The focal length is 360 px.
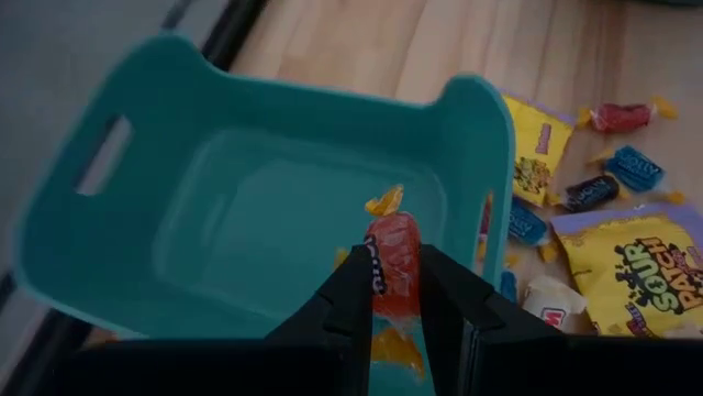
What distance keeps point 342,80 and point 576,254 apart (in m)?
0.190

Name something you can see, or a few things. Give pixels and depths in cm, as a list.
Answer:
- small red wrapped candy [392,261]: 10.1 cm
- light teal plastic bin [209,238]: 22.5 cm

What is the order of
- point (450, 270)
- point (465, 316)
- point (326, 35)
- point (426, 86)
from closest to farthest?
point (465, 316), point (450, 270), point (426, 86), point (326, 35)

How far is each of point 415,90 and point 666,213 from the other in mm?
168

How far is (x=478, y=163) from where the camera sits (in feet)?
0.564

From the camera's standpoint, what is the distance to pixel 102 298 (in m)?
0.160

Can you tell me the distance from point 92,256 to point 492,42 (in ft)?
0.948

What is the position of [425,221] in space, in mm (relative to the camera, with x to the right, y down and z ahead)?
(43, 12, 214)

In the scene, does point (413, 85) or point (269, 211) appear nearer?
point (269, 211)

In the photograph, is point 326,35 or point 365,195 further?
point 326,35

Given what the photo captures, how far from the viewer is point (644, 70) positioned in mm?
239

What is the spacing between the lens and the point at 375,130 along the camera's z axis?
21.2 centimetres

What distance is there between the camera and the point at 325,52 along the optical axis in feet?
0.902

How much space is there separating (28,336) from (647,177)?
369mm

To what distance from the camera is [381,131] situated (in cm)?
21.1

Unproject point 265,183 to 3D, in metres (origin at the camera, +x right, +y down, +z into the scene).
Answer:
(-0.059, -0.012, 0.235)

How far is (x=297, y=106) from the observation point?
8.39 inches

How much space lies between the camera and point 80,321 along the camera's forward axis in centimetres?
20.6
